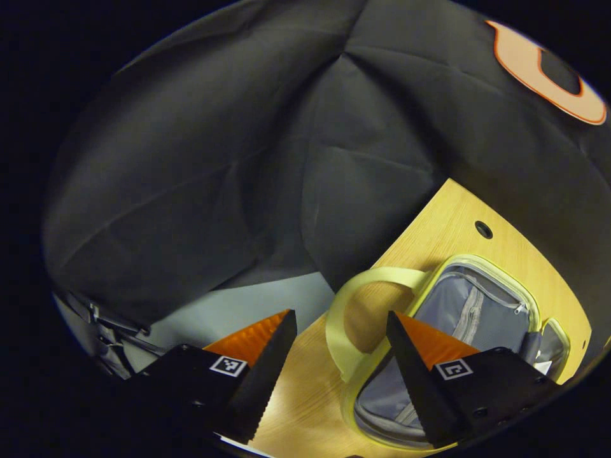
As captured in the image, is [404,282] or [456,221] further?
[456,221]

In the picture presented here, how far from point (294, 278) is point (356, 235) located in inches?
15.46

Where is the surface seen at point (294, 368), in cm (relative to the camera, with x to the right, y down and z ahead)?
(-2.1, 17.6, 17.9)

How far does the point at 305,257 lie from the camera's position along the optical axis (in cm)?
86.9

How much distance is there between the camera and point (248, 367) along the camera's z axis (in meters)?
0.068

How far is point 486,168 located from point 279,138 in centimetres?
56.1

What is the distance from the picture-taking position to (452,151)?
41.1cm

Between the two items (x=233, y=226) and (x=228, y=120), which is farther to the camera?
(x=233, y=226)

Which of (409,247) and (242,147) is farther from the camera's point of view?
(242,147)

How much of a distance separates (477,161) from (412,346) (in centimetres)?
56.1

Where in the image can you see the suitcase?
[485, 299]

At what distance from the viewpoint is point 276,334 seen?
10.6 centimetres

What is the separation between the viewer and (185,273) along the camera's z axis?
1.993 ft

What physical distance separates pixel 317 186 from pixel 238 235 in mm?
308

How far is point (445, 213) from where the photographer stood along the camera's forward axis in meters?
0.376

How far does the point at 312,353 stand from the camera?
193 millimetres

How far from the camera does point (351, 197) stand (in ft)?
2.071

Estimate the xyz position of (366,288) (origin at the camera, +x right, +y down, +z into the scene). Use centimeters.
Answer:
(7.7, 8.9, 24.8)
